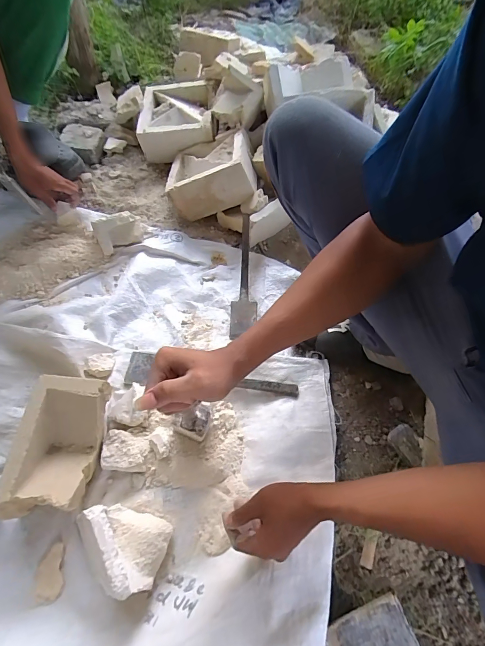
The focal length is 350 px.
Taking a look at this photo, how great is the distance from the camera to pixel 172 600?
1.658 feet

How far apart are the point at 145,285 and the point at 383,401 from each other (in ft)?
1.75

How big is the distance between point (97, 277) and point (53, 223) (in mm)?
199

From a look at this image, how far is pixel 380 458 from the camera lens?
1.963 feet

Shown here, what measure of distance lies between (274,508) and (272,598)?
0.15 metres

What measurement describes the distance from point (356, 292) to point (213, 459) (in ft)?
1.22

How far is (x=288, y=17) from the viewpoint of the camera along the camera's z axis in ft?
5.16

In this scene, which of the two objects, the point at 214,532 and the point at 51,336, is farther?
the point at 51,336

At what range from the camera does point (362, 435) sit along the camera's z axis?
620mm

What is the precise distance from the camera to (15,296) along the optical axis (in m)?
0.73

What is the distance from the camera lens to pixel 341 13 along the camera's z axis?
155.2 centimetres

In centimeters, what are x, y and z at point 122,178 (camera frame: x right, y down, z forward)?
(-31.1, -37.9, 89.6)

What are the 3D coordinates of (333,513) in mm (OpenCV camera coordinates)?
(105, 216, 405)

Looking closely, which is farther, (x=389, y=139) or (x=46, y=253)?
(x=46, y=253)

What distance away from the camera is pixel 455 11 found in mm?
1491

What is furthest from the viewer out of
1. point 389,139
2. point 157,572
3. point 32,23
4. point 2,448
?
point 32,23

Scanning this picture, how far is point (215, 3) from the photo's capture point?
5.113 feet

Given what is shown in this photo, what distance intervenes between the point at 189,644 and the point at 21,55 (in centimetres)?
107.2

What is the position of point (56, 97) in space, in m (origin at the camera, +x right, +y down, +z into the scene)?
(-0.546, -0.669, 1.005)

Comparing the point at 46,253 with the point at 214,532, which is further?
the point at 46,253

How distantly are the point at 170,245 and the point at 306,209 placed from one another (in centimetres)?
41.7

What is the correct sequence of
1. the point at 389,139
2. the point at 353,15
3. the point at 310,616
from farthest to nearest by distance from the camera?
the point at 353,15, the point at 310,616, the point at 389,139

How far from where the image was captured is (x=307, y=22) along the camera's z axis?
61.30 inches
